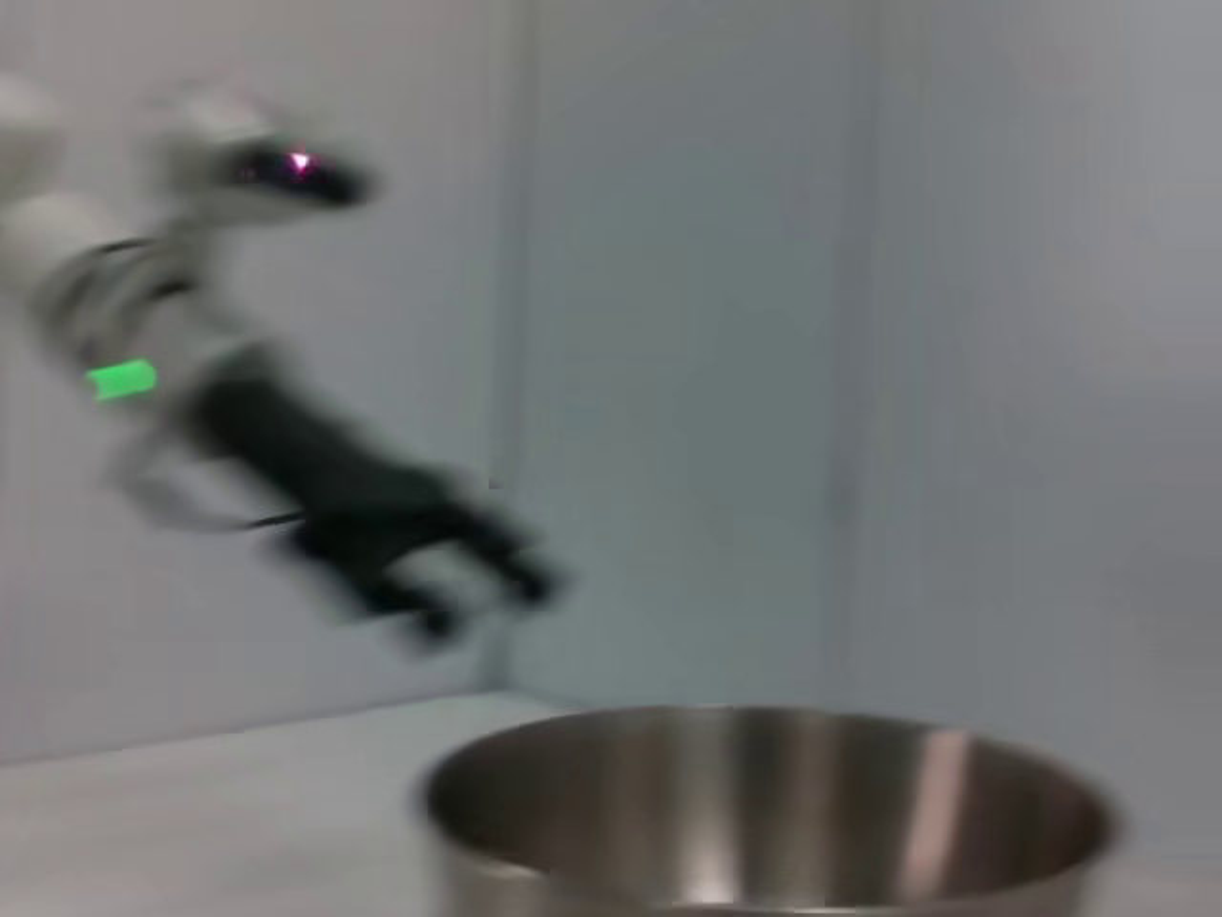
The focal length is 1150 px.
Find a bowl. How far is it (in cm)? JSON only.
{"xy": [764, 805], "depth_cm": 45.5}
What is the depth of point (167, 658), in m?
0.82
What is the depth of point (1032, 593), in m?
0.61
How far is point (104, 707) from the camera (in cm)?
79.0
